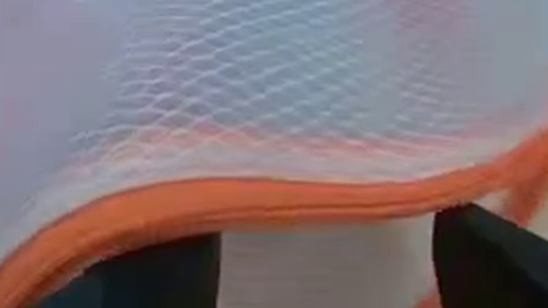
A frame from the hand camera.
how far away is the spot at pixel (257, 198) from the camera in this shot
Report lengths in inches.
3.5 inches.
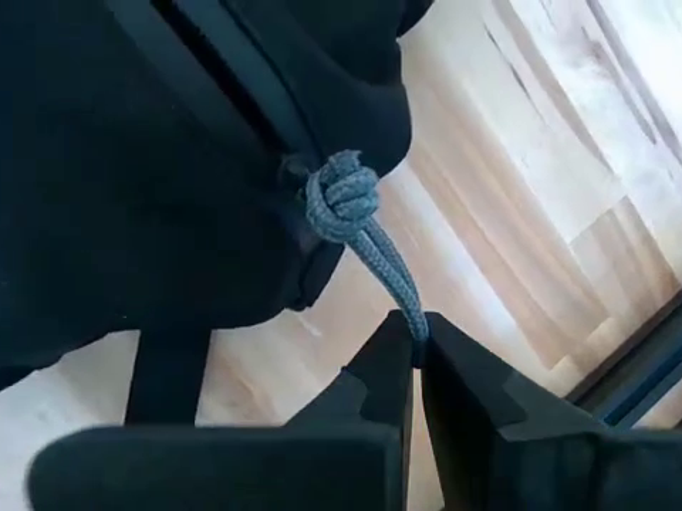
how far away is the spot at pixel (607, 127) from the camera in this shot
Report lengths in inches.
8.7 inches.
